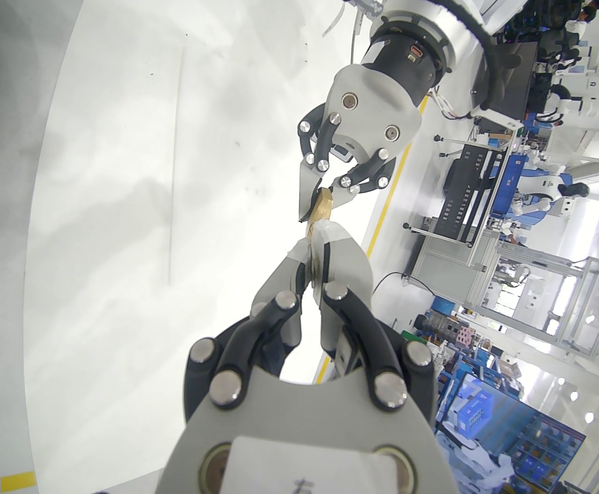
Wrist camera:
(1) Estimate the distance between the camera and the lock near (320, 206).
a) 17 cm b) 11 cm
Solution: a
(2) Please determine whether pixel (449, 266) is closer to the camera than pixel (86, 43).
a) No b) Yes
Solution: a
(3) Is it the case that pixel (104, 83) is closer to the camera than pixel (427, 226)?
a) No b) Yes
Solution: b
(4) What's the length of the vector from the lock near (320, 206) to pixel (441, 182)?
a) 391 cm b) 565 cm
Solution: a
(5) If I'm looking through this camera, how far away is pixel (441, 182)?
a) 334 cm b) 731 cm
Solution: a
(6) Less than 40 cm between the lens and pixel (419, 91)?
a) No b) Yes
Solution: b
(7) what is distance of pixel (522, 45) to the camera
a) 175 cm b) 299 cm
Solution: b
